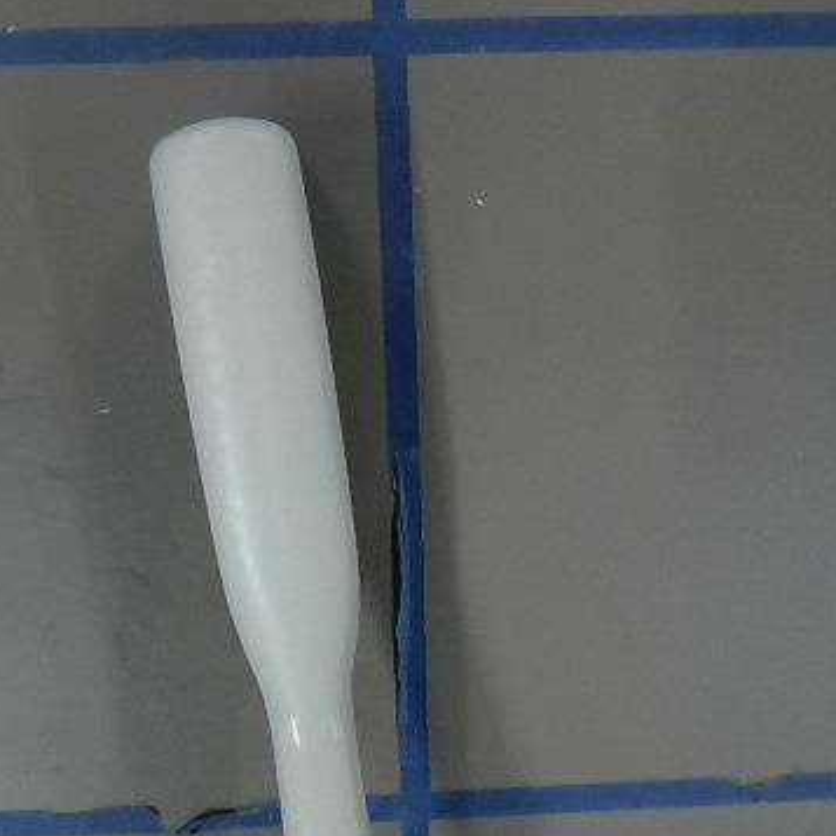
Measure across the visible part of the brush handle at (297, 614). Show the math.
Physical size ≈ 3.3 cm
Endpoints: (236, 625), (356, 605)
Apparent size = √((356 − 236)² + (625 − 605)²) = 122 px
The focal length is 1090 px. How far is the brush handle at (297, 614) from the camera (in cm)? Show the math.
Distance from the camera = focal length × physical size ÷ apparent size = 1090 × 3.3 ÷ 122 = 29.5 cm
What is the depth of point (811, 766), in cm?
36.2
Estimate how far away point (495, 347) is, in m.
0.332
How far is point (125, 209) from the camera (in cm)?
32.1
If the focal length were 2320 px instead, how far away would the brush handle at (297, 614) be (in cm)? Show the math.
Distance from the camera = focal length × physical size ÷ apparent size = 2320 × 3.3 ÷ 122 = 62.8 cm
